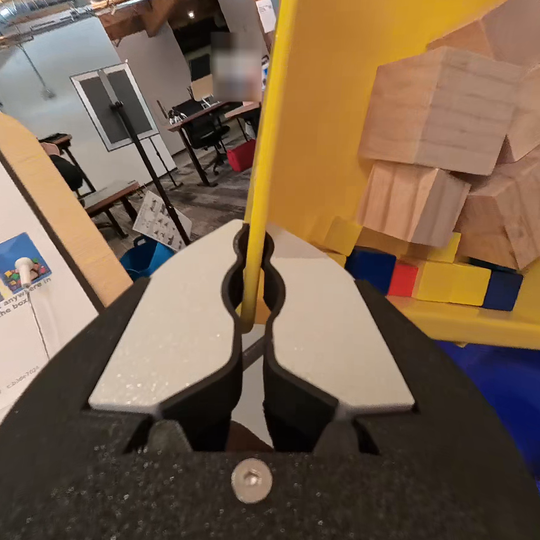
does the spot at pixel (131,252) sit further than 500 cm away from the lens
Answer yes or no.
no
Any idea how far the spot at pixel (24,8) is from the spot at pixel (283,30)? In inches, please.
My estimate is 220.0 in.
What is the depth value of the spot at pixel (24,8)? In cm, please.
Close to 369.0 cm.
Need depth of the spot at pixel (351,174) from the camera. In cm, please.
It's roughly 18.8 cm from the lens.
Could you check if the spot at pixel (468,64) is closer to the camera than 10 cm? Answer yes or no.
no
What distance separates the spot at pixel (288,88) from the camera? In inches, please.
It's roughly 6.7 in from the lens.
